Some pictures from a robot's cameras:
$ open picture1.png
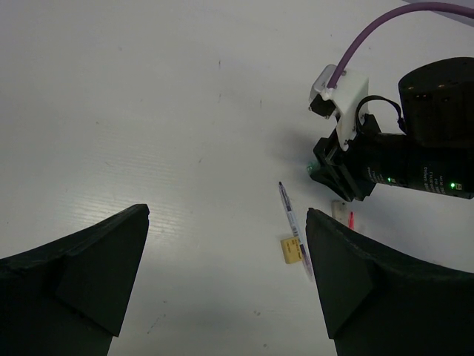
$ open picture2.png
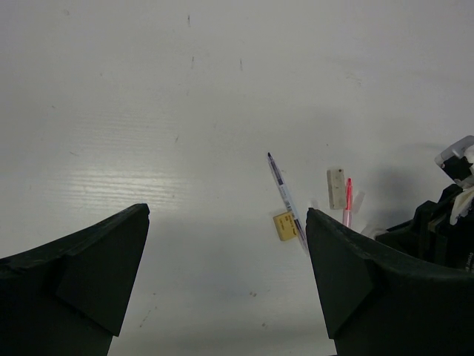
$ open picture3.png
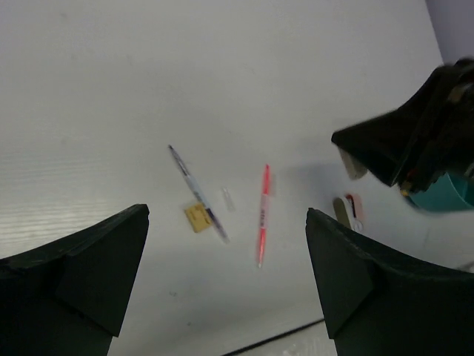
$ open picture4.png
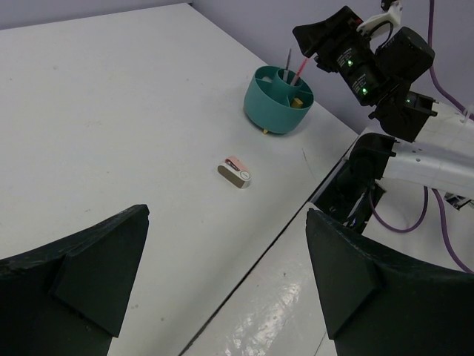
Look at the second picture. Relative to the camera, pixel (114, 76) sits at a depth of 342 millimeters.
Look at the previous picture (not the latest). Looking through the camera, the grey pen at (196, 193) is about 368 millimeters away.
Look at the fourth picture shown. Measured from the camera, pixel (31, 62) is 570 millimeters away.
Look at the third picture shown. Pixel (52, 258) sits 79 millimeters from the camera.
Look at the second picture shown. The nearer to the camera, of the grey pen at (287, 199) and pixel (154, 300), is pixel (154, 300).
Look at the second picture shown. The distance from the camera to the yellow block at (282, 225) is 365 millimeters.
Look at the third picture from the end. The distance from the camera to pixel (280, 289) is 366 millimeters.
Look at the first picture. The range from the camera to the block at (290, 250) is 391 millimeters.
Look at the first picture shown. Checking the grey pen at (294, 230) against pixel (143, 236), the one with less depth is pixel (143, 236).
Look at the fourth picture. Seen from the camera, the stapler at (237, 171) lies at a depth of 551 millimeters.
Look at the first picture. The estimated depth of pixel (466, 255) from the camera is 485 millimeters.
